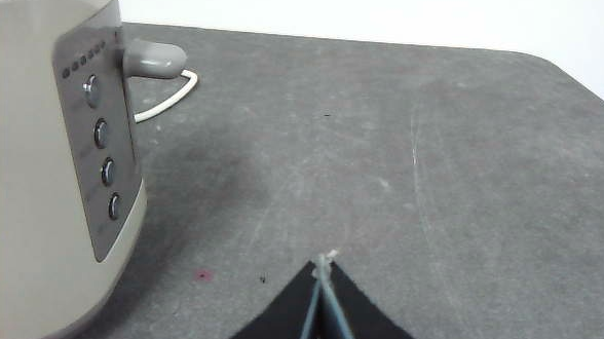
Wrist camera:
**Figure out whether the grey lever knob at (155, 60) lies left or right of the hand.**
left

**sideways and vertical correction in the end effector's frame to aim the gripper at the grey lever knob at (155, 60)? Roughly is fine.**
left by 0.09 m; up by 0.04 m

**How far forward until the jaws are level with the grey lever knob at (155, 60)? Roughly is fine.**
0.13 m

